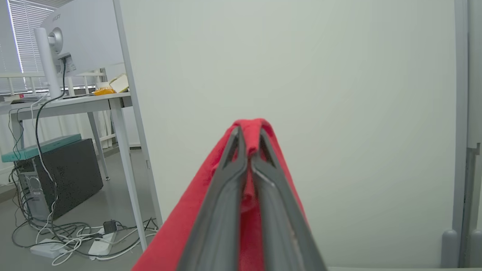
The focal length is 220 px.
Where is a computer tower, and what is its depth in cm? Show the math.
Location: (70, 161)
Opposite edges: (51, 150), (71, 209)
Apparent size = √((71 − 51)² + (209 − 150)²) = 62 px
Physical size ≈ 38.3 cm
Depth = focal length × physical size / apparent size = 220 × 38.3 / 62 = 135.9 cm
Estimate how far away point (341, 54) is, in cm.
61.3
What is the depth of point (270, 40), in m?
0.64
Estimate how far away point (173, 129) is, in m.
0.74
